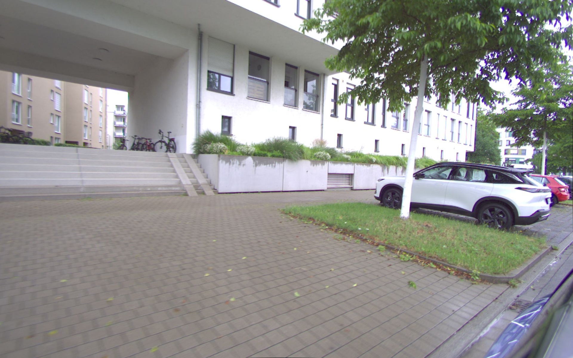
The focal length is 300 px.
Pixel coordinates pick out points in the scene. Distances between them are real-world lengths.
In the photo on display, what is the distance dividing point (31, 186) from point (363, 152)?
14541 mm

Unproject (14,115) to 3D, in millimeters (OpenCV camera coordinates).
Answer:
(-27726, -5960, 30583)

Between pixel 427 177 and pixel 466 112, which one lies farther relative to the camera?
pixel 466 112

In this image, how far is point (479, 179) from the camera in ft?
25.7

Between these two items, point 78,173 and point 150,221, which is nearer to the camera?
point 150,221

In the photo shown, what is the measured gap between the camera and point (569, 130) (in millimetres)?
16028

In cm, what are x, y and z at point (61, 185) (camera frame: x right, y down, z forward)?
(-594, 26, 794)

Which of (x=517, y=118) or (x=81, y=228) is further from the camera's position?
(x=517, y=118)

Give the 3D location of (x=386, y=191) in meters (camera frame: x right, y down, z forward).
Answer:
(3.39, 0.51, 9.64)

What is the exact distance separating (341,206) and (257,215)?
268cm

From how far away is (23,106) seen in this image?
31912 millimetres

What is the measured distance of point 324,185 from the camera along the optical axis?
1376cm

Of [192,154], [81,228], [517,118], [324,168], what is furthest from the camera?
[517,118]

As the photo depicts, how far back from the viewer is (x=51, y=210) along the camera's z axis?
6.27 meters

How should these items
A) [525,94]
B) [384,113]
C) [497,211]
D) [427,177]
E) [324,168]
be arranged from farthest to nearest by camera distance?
[384,113]
[525,94]
[324,168]
[427,177]
[497,211]

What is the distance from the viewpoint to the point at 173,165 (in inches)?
414

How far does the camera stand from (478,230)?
6.58 metres

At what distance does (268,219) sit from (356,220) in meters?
2.01

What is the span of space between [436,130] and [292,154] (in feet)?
69.0

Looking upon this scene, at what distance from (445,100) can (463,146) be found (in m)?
29.0

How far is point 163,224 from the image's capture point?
5.58 meters

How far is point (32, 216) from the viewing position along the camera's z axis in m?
5.65

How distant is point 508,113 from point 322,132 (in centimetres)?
1104
